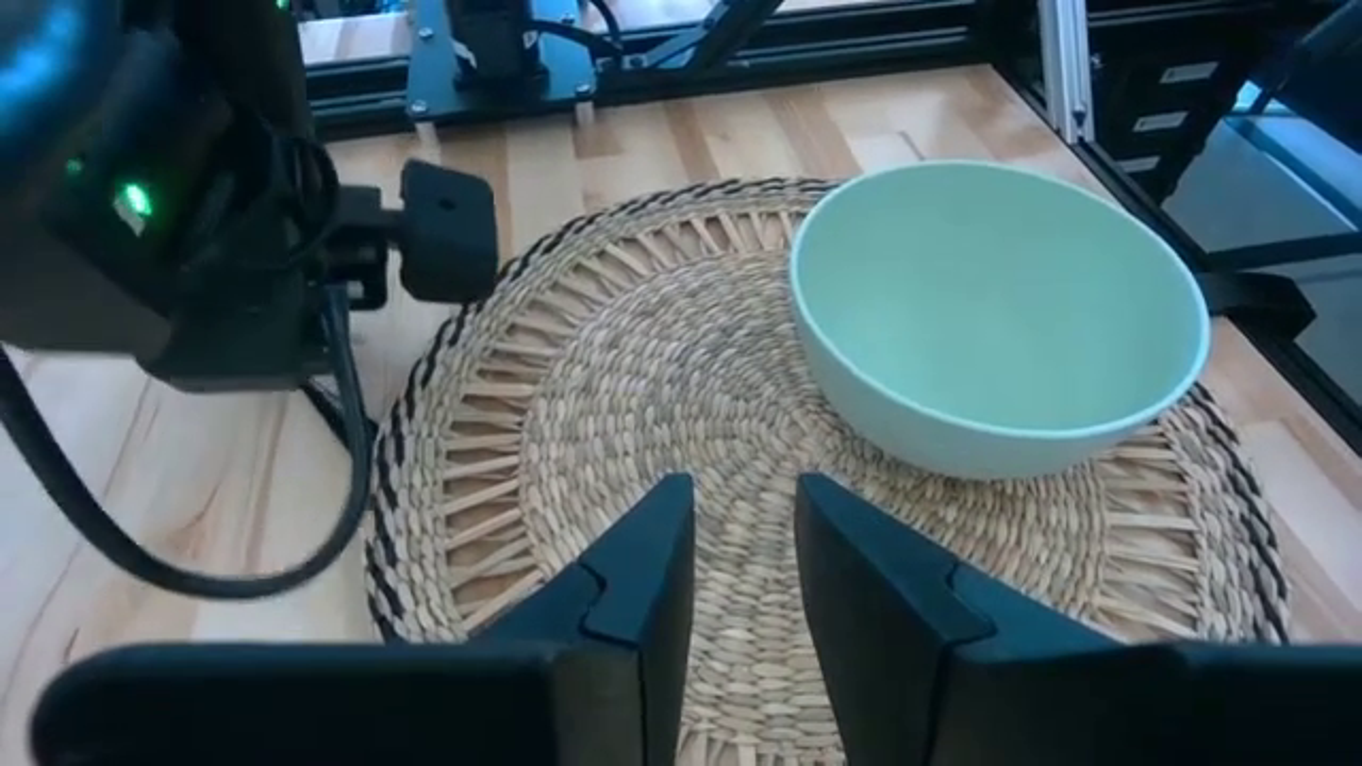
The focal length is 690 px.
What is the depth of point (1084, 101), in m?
0.452
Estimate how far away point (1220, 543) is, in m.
0.274
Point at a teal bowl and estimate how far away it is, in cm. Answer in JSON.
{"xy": [1005, 322], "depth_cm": 31.5}
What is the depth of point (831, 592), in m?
0.088
